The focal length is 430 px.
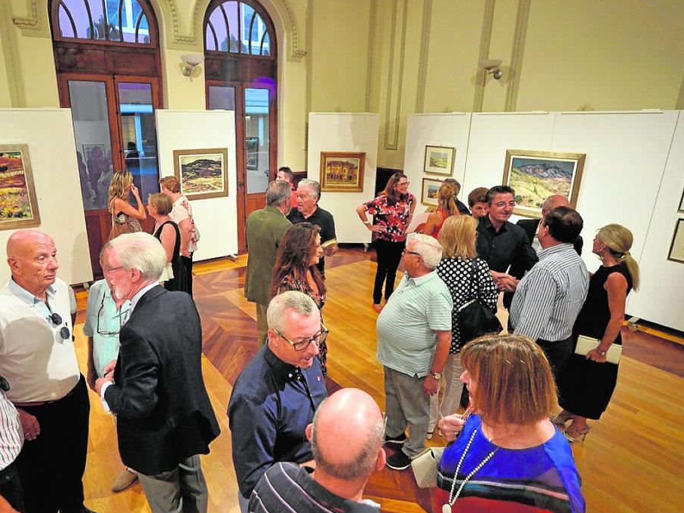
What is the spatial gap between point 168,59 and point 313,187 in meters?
4.02

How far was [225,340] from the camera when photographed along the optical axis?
481 cm

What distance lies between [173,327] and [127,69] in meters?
6.18

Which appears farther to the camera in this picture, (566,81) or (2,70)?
(566,81)

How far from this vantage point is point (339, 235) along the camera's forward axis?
8.70 m

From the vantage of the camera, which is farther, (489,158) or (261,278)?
(489,158)

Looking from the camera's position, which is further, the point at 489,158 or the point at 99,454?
the point at 489,158

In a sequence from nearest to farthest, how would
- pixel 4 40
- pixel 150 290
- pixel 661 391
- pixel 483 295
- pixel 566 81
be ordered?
pixel 150 290, pixel 483 295, pixel 661 391, pixel 4 40, pixel 566 81

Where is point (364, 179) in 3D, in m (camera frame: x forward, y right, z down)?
(8.64, 0.41, -1.50)

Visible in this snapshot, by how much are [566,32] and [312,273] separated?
5.96 metres

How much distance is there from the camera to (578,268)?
2.88 metres

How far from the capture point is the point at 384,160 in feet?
31.3

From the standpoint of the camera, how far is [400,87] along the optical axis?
29.3 ft

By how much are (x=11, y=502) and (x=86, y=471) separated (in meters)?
1.44

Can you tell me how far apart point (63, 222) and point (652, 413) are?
23.2ft

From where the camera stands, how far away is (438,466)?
162cm

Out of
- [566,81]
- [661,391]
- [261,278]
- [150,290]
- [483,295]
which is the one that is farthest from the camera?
[566,81]

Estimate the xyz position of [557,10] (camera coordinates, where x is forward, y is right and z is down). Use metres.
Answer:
(6.61, 3.04, -3.52)

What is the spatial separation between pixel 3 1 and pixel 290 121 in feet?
15.2

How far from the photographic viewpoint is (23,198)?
5371mm

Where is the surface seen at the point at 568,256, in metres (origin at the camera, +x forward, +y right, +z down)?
(2.92, 1.42, 0.00)

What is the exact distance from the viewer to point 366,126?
843cm

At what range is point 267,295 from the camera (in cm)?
372
